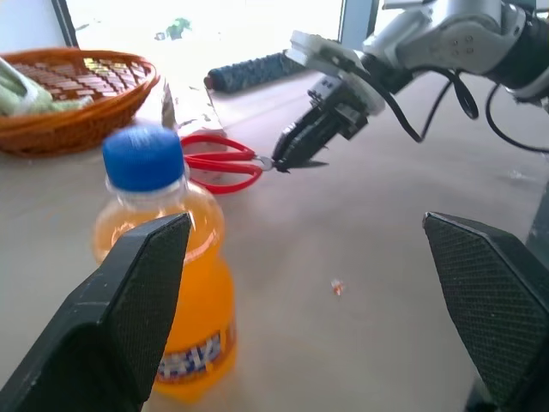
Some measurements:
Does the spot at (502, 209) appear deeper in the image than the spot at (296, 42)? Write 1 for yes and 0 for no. 1
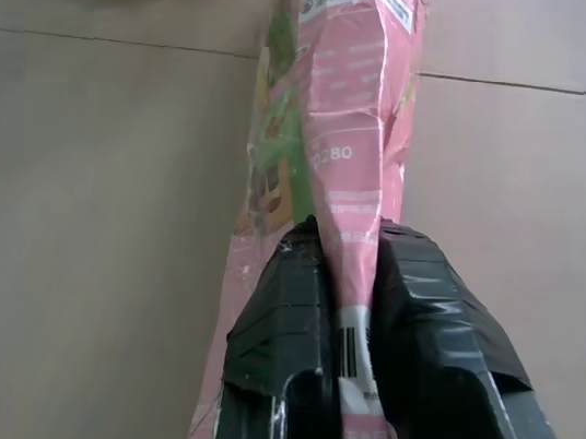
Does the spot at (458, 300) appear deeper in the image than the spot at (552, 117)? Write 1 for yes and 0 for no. 0
